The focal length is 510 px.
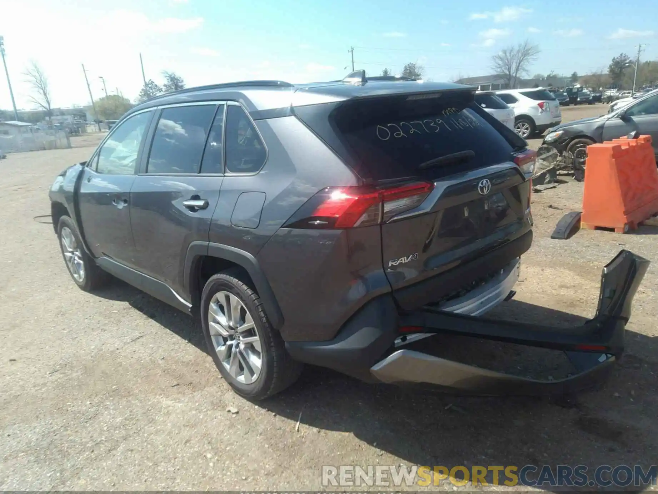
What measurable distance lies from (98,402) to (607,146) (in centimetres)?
591

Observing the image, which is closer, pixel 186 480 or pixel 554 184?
pixel 186 480

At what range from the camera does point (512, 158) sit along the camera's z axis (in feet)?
10.4

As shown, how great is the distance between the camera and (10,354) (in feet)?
13.7

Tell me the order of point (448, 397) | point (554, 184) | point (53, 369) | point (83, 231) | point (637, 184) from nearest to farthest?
point (448, 397)
point (53, 369)
point (83, 231)
point (637, 184)
point (554, 184)

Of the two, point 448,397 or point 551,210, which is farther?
point 551,210

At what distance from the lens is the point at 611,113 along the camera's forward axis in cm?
1047

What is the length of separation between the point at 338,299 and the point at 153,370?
1936 millimetres

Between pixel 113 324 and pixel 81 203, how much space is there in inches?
47.2

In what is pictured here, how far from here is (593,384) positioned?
111 inches

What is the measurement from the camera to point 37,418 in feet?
10.7

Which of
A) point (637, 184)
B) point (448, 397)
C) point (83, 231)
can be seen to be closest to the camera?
point (448, 397)

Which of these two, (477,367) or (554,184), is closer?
(477,367)

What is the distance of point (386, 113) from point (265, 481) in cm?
203

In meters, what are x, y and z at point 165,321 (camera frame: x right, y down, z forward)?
(-1.49, 0.68, 4.61)

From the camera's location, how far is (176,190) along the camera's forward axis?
340 cm

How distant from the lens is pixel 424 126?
9.36ft

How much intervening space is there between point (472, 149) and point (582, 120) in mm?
8538

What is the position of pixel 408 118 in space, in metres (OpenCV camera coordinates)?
(0.44, -0.72, 2.83)

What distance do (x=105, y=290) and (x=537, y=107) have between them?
51.6ft

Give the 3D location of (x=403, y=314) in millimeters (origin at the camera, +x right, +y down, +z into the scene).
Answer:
(381, 344, 2584)

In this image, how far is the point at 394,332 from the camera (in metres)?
2.52

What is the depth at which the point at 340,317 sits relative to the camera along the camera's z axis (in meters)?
2.55
